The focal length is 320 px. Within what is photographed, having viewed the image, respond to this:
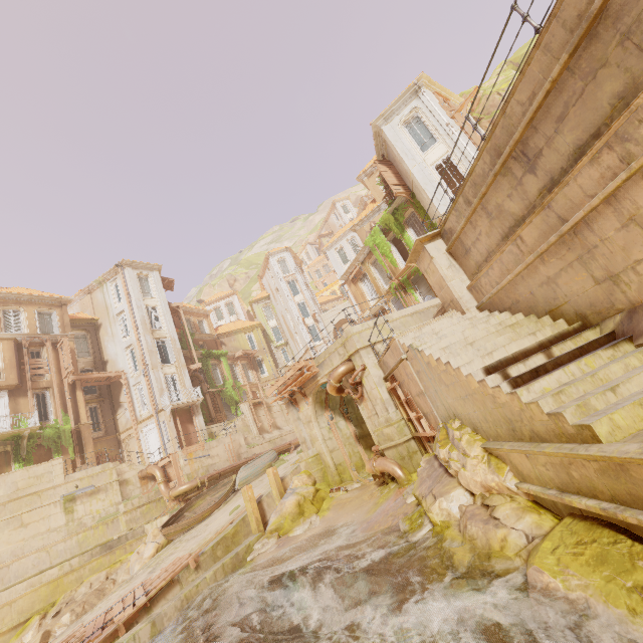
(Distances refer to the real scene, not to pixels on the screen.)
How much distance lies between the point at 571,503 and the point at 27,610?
22.7 metres

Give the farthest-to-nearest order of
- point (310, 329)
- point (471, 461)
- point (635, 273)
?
point (310, 329) > point (471, 461) > point (635, 273)

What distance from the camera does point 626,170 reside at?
479 centimetres

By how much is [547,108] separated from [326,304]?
171 ft

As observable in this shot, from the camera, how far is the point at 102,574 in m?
16.3

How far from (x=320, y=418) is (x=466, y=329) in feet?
37.2

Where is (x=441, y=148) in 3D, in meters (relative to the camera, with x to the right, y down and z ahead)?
(7.26, -10.48, 19.44)

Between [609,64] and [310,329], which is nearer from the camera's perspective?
[609,64]

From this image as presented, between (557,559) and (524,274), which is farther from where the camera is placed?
(524,274)

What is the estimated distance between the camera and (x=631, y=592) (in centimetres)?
351

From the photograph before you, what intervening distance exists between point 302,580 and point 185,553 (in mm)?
6714

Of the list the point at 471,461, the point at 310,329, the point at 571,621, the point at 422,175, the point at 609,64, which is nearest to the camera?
the point at 571,621

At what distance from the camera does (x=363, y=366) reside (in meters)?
13.6

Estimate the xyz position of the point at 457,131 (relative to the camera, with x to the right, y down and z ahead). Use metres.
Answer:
(7.93, -11.09, 18.72)

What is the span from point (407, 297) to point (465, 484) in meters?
18.9

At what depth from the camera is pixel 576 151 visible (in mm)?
5672

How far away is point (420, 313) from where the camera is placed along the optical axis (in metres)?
15.2

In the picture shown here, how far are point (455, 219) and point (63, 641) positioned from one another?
739 inches

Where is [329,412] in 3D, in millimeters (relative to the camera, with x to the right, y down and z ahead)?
(420, 5073, 17938)

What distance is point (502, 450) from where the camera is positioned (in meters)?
6.07

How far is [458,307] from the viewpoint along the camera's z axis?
1018 centimetres

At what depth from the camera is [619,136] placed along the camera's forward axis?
4820mm
